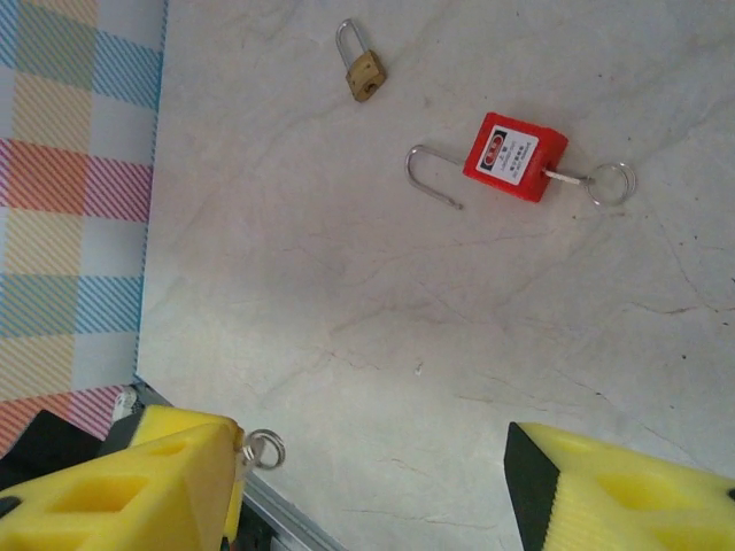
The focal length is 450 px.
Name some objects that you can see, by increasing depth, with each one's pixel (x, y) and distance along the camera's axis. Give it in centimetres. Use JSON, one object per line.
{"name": "red safety padlock", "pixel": [519, 158], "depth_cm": 24.7}
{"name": "brass padlock", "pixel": [363, 77], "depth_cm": 34.3}
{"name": "checkered cloth", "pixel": [79, 79], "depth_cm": 62.0}

